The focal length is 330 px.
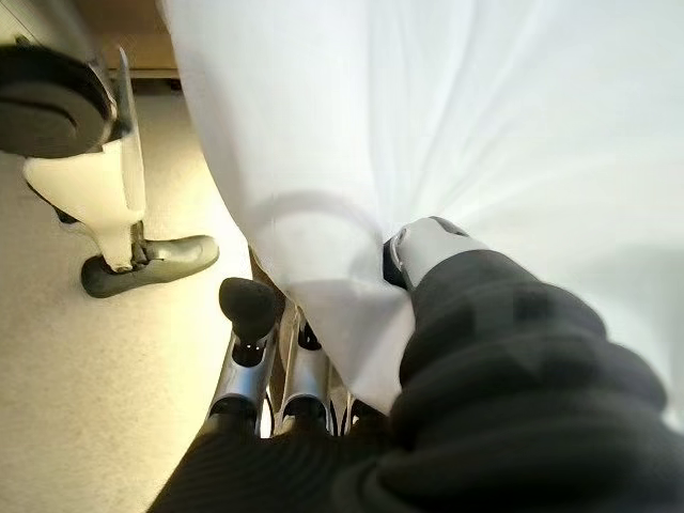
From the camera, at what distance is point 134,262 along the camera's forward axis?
1.550ft

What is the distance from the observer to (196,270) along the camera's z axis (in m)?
0.51

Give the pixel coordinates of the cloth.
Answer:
[354, 322]
